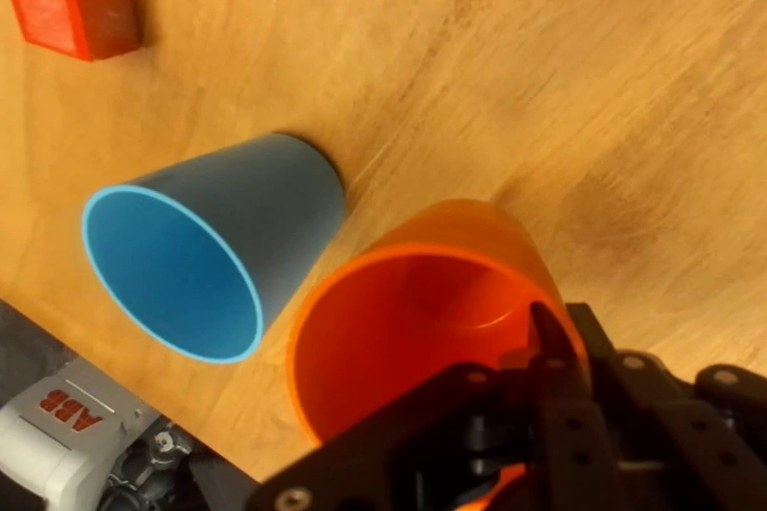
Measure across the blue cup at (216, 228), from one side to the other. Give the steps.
Physical size ≈ 7.4 cm
Edge pixels: (194, 158), (256, 348)
Size in the image = √((256 - 194)² + (348 - 158)²) = 200 px
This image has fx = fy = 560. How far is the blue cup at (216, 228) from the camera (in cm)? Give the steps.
Distance = focal length × physical size / size in the image = 560 × 7.4 / 200 = 20.7 cm
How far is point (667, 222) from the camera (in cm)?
21.4
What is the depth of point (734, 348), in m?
0.23
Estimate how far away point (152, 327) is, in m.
0.23
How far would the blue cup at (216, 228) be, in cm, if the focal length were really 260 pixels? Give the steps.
Distance = focal length × physical size / size in the image = 260 × 7.4 / 200 = 9.6 cm
